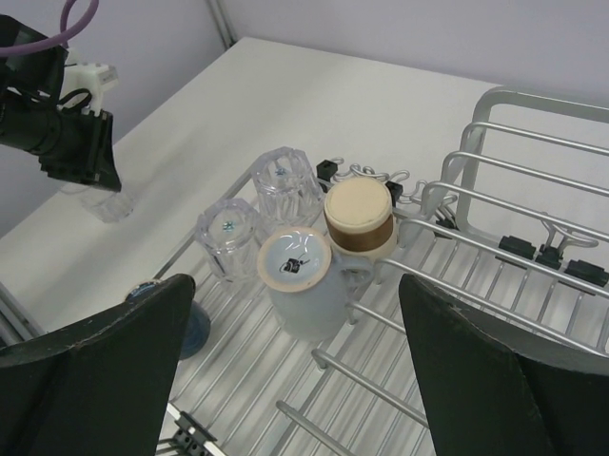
Input: Along the gripper's forward direction, how far do the fingertips have left to the tan cup located at (358, 214)?
a: 6.1 inches
b: 4.1 inches
Output: a
Input: The tan cup located at (358, 214) sits on which side of the fingers, left or right?
a: left
b: right
Output: b
Input: The dish rack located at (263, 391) vs the pale blue cup located at (309, 280), closer to tool tip?
a: the dish rack
b: the pale blue cup
Output: b
